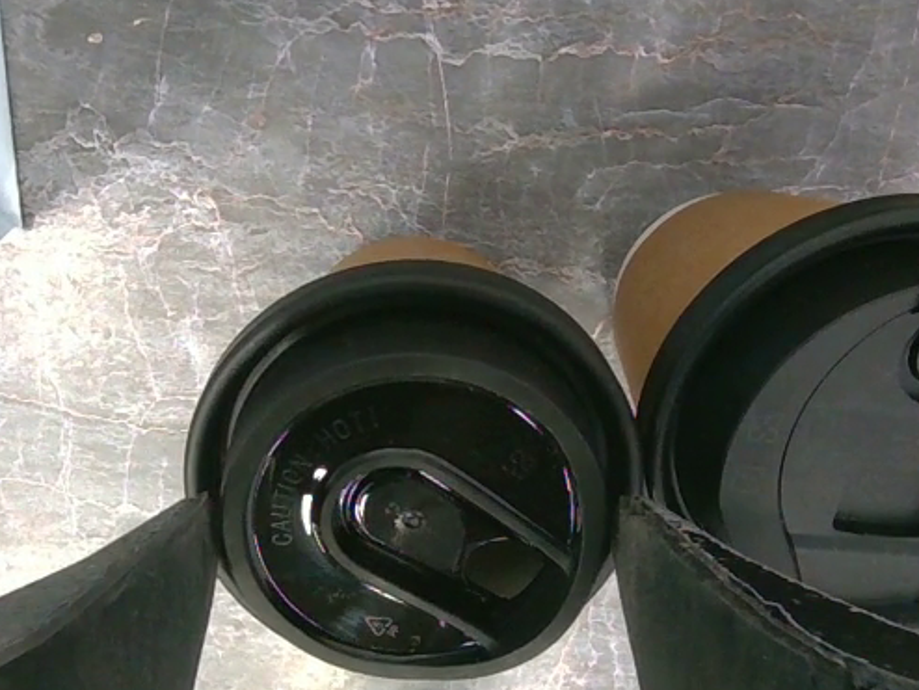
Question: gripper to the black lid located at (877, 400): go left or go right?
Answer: right

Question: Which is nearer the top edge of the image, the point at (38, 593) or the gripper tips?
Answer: the gripper tips

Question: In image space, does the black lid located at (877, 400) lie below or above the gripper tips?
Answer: above

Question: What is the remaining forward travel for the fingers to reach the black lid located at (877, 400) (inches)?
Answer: 0.4 inches

